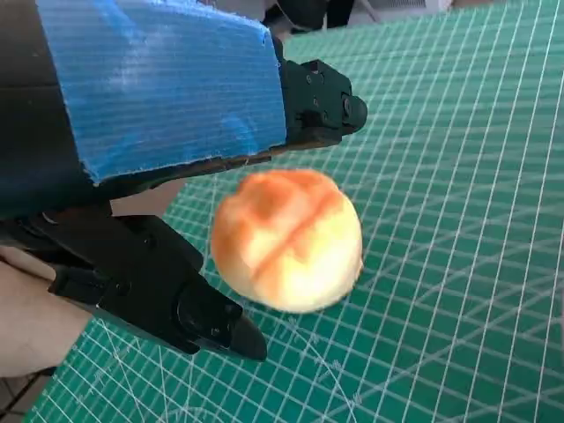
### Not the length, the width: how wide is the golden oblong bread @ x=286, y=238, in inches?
Approx. 2.8 in.

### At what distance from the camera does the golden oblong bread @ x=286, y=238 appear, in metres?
Approx. 0.153 m.

